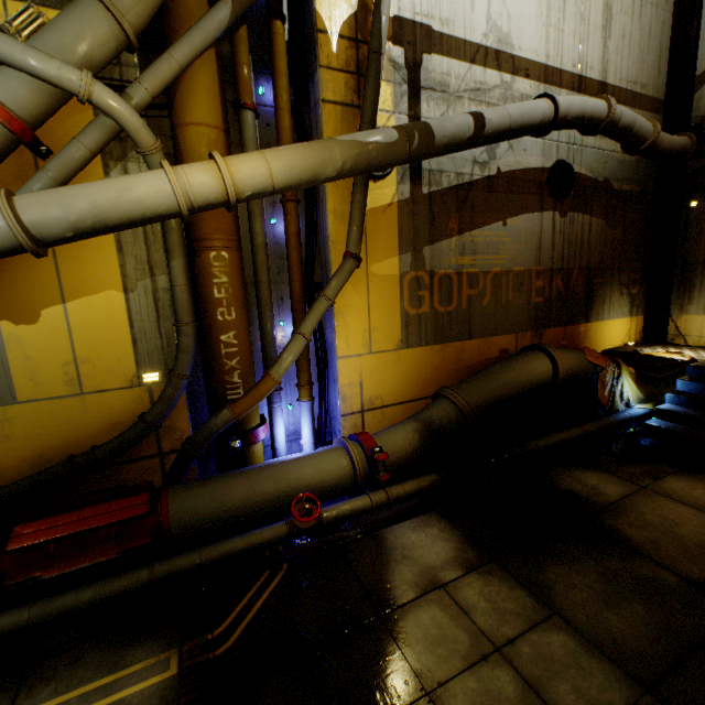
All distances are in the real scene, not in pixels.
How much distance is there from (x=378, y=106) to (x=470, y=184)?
2415 millimetres

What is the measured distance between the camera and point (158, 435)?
5109 mm

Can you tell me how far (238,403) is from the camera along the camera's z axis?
4.89 metres

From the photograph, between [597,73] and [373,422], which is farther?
[597,73]

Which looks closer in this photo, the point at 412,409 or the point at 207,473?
the point at 207,473

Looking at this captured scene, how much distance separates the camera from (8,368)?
4.30 m

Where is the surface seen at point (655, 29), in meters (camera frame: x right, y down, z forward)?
(7.27, -7.75, 8.45)

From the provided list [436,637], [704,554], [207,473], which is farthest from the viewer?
[207,473]

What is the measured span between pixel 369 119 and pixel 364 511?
569 centimetres

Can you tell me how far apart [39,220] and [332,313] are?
380cm

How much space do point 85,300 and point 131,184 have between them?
1833 millimetres

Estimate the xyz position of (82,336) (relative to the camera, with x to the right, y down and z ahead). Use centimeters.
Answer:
(-350, -21, 456)

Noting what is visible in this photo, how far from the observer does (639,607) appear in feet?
11.1

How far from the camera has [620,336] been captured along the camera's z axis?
31.6ft

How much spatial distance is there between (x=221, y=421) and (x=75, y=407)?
74.5 inches

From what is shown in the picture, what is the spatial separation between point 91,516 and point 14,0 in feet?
18.9

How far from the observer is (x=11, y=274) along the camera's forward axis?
4191mm

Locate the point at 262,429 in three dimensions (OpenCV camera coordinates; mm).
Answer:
(-1407, 1200, 5523)

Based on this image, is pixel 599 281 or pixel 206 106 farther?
pixel 599 281

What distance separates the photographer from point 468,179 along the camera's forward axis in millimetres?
6770

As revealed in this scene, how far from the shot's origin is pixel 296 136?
5.76m

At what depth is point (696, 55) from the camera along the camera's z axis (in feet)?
27.8

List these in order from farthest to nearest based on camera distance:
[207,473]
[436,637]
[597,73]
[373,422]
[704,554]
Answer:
[597,73] → [373,422] → [207,473] → [704,554] → [436,637]
